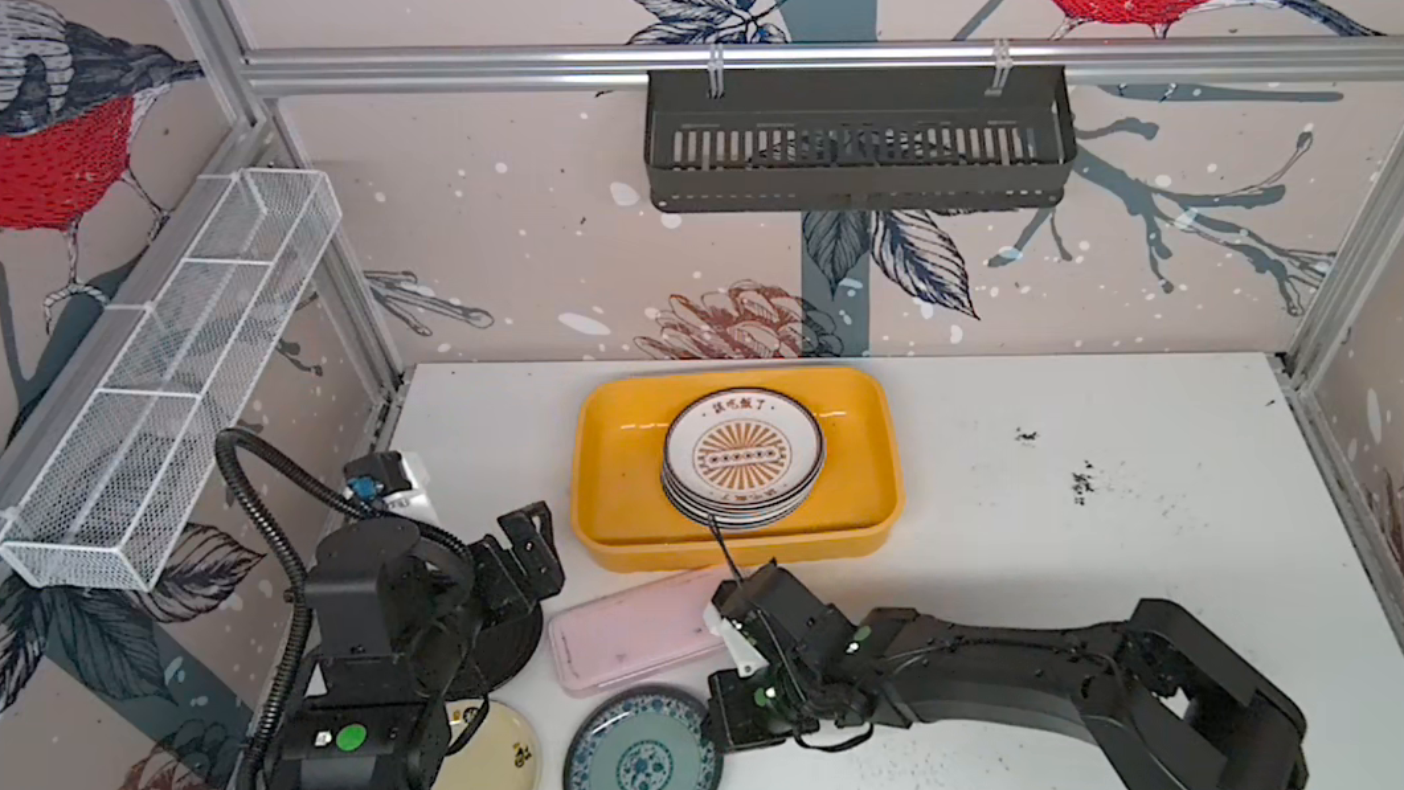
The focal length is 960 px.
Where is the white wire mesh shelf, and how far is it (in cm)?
(111, 500), 71.4 cm
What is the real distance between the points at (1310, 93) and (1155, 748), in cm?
78.7
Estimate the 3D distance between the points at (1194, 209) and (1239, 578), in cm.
42.1
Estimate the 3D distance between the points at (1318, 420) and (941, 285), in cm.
51.6
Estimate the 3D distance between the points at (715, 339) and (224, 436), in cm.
74.8
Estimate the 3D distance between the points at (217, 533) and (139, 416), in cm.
21.0
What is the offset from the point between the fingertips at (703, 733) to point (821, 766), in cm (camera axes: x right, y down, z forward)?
11.0, 2.9, -0.6
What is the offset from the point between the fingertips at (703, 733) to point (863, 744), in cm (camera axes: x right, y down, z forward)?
14.2, -2.4, -11.2
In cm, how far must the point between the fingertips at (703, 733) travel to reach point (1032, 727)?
39.7
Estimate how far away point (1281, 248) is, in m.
1.145
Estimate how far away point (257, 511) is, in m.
0.520
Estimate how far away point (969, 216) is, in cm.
111.3
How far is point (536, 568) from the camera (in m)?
0.687
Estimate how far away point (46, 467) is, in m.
0.670
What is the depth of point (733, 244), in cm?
114.5
